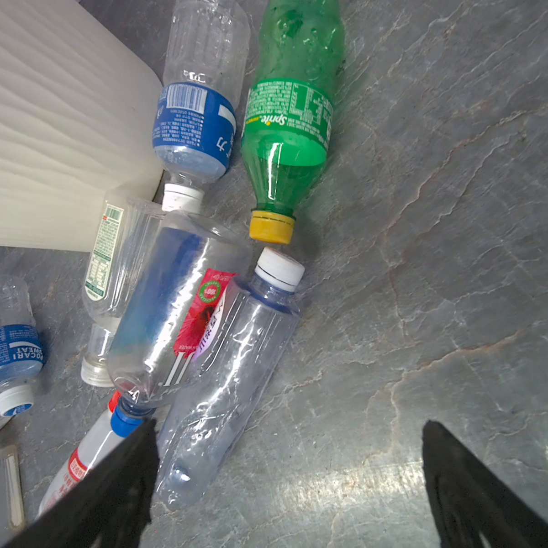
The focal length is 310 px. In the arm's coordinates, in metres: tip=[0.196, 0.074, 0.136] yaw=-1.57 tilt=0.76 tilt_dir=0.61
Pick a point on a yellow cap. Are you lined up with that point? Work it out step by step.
Yellow cap: pixel (271, 225)
Spot straight below the gripper: (377, 367)
Error right in the image ≈ -0.056 m
Error up in the image ≈ 0.088 m
Image right, in the arm's axes = (cos(yaw), sin(yaw)) = (cos(-1.57), sin(-1.57)) = (0.001, -1.000)
Image up, in the arm's axes = (-sin(yaw), cos(yaw)) = (1.000, 0.001)
Move = error right × image right + error up × image up = -0.056 × (0.001, -1.000) + 0.088 × (1.000, 0.001) = (0.088, 0.056) m
Goal = tip + move = (0.196, 0.074) + (0.088, 0.056) = (0.284, 0.130) m
Length of the move = √(0.088² + 0.056²) = 0.104 m
Lined up (within 0.02 m)? 0.104 ≥ 0.02, so no
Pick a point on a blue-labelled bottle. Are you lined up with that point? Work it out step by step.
Blue-labelled bottle: pixel (6, 350)
Spot straight below the gripper: (377, 367)
Error right in the image ≈ -0.409 m
Error up in the image ≈ -0.009 m (as if seen from straight overhead; perspective puts the point's pixel above the landing spot)
Image right, in the arm's axes = (cos(yaw), sin(yaw)) = (cos(-1.57), sin(-1.57)) = (0.001, -1.000)
Image up, in the arm's axes = (-sin(yaw), cos(yaw)) = (1.000, 0.001)
Move = error right × image right + error up × image up = -0.409 × (0.001, -1.000) + (-0.009) × (1.000, 0.001) = (-0.009, 0.409) m
Goal = tip + move = (0.196, 0.074) + (-0.009, 0.409) = (0.187, 0.483) m
Length of the move = √((-0.009)² + 0.409²) = 0.409 m
Lined up (within 0.02 m)? 0.409 ≥ 0.02, so no
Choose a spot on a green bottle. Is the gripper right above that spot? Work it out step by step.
Green bottle: pixel (289, 113)
Spot straight below the gripper: (377, 367)
Error right in the image ≈ -0.035 m
Error up in the image ≈ 0.148 m
Image right, in the arm's axes = (cos(yaw), sin(yaw)) = (cos(-1.57), sin(-1.57)) = (0.001, -1.000)
Image up, in the arm's axes = (-sin(yaw), cos(yaw)) = (1.000, 0.001)
Move = error right × image right + error up × image up = -0.035 × (0.001, -1.000) + 0.148 × (1.000, 0.001) = (0.148, 0.035) m
Goal = tip + move = (0.196, 0.074) + (0.148, 0.035) = (0.344, 0.109) m
Length of the move = √(0.148² + 0.035²) = 0.152 m
Lined up (within 0.02 m)? 0.152 ≥ 0.02, so no
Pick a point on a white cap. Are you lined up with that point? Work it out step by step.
White cap: pixel (276, 267)
Spot straight below the gripper: (377, 367)
Error right in the image ≈ -0.053 m
Error up in the image ≈ 0.062 m
Image right, in the arm's axes = (cos(yaw), sin(yaw)) = (cos(-1.57), sin(-1.57)) = (0.001, -1.000)
Image up, in the arm's axes = (-sin(yaw), cos(yaw)) = (1.000, 0.001)
Move = error right × image right + error up × image up = -0.053 × (0.001, -1.000) + 0.062 × (1.000, 0.001) = (0.062, 0.053) m
Goal = tip + move = (0.196, 0.074) + (0.062, 0.053) = (0.258, 0.127) m
Length of the move = √(0.062² + 0.053²) = 0.082 m
Lined up (within 0.02 m)? 0.082 ≥ 0.02, so no
